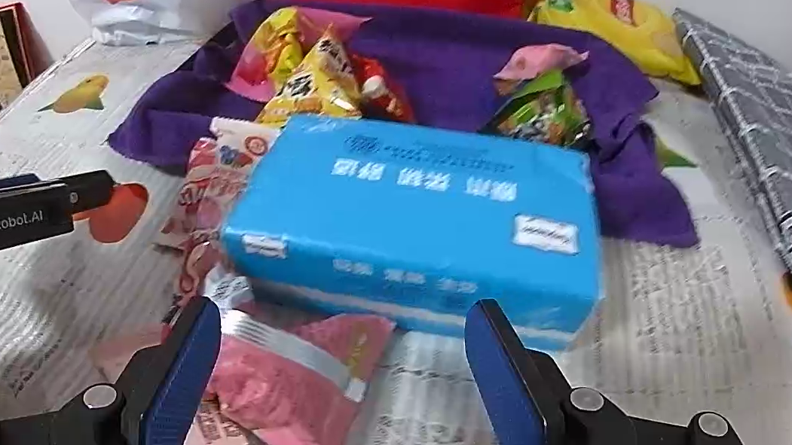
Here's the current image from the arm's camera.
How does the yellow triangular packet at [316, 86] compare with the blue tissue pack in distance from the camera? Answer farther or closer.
Farther
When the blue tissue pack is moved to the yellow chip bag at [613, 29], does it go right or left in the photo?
Right
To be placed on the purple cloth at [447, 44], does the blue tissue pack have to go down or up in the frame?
Up
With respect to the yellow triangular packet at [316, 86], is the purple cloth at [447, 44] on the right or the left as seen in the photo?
Right
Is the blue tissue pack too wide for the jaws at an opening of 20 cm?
No
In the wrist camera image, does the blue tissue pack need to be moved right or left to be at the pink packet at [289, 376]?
Left
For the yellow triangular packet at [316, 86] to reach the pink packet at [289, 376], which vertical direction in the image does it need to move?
Down
